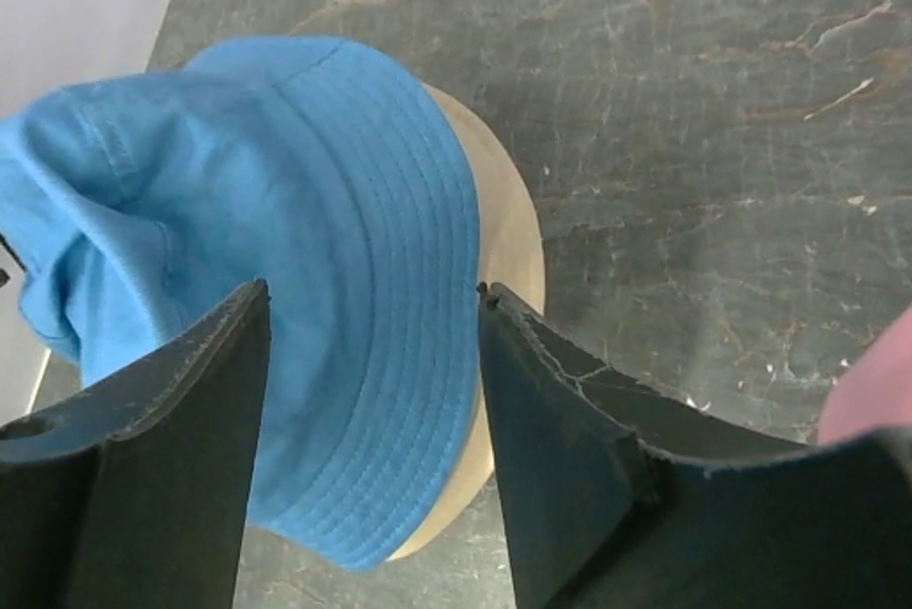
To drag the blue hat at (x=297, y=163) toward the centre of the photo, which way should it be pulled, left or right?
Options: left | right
right
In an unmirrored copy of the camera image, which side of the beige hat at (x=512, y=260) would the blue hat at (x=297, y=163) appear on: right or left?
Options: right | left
left
